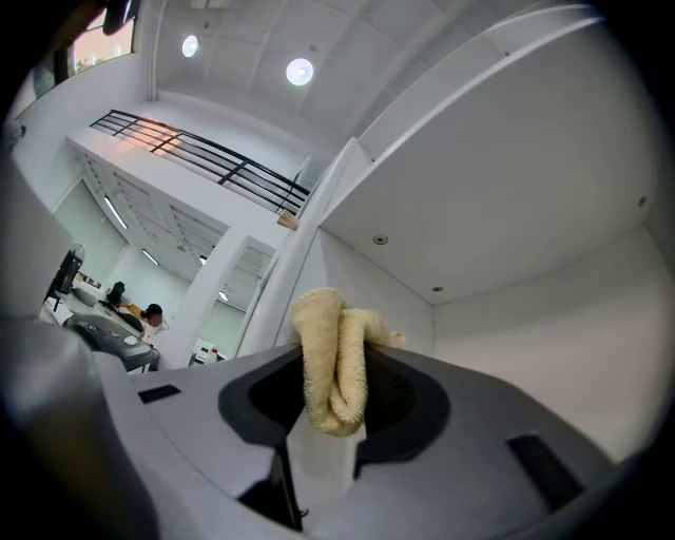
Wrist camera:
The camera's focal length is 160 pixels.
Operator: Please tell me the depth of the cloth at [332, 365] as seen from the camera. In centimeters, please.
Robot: Maybe 7.8 centimeters.
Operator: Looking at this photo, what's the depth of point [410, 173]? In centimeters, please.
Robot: It's 9.5 centimeters away.
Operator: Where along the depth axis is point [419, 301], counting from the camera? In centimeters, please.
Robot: It's about 23.0 centimeters away.
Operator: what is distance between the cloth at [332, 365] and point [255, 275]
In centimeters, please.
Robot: Around 300.7 centimeters.
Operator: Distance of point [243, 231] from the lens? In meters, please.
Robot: It's about 1.564 meters away.
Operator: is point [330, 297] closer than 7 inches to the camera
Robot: Yes
